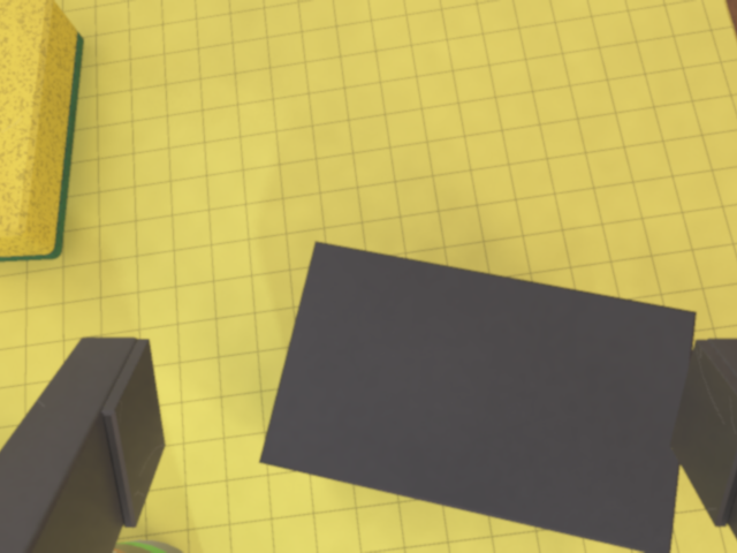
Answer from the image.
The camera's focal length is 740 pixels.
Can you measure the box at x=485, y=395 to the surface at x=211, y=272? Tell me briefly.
15.9 centimeters
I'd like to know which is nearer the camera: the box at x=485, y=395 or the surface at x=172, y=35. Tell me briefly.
The box at x=485, y=395 is closer to the camera.
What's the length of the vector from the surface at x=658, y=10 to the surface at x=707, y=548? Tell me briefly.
22.5 centimeters
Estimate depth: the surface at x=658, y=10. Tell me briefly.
Roughly 32.9 centimeters.
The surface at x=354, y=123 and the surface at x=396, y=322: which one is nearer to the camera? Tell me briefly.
The surface at x=396, y=322, it seems.
